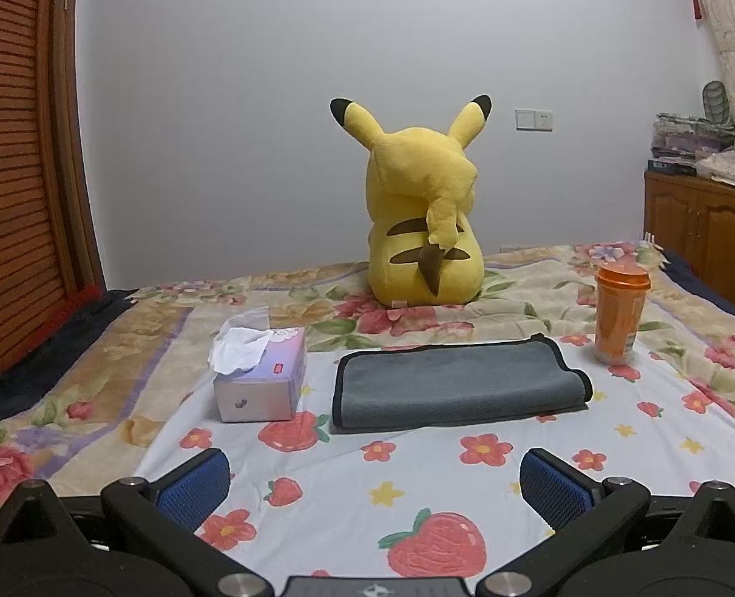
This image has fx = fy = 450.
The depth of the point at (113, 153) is 1.71 metres.
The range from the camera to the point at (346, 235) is 1.88 metres.
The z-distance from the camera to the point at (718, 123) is 1.55 metres.
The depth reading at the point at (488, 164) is 1.82 metres.
